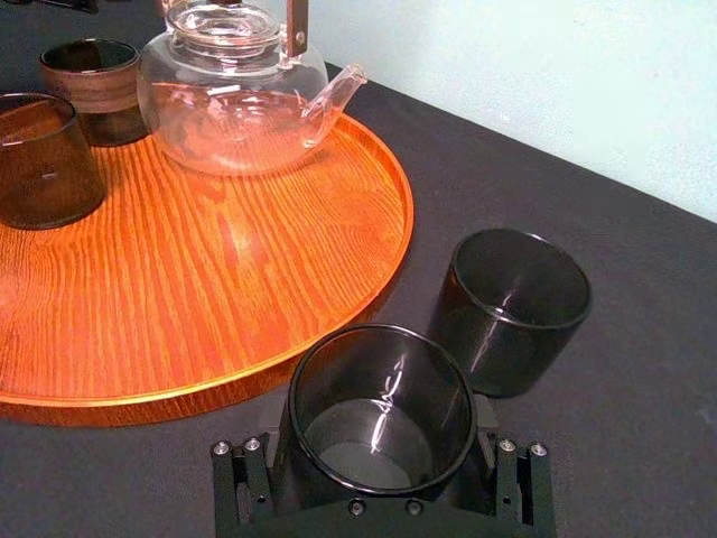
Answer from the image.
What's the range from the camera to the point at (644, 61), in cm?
The camera is 34.2 cm from the point at (644, 61).
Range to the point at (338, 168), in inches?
Roughly 14.1 in from the viewpoint.
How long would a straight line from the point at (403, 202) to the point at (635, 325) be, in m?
Looks like 0.169 m.
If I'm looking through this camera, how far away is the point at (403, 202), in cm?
Around 32.2 cm.
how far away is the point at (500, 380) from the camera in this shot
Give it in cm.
Estimated at 21.5 cm.
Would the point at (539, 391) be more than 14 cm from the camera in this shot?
yes
